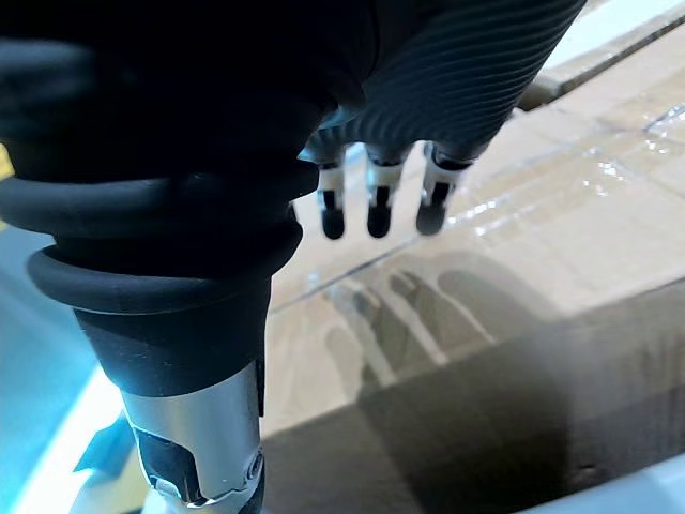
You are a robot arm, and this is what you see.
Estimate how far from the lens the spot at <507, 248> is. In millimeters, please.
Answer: 160
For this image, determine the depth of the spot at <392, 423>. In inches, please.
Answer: 5.6
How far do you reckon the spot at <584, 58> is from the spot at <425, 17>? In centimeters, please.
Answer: 30.2
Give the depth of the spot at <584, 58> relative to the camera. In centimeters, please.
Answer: 26.4
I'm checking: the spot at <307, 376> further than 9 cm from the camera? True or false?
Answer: true
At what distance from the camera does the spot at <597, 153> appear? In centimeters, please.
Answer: 17.4
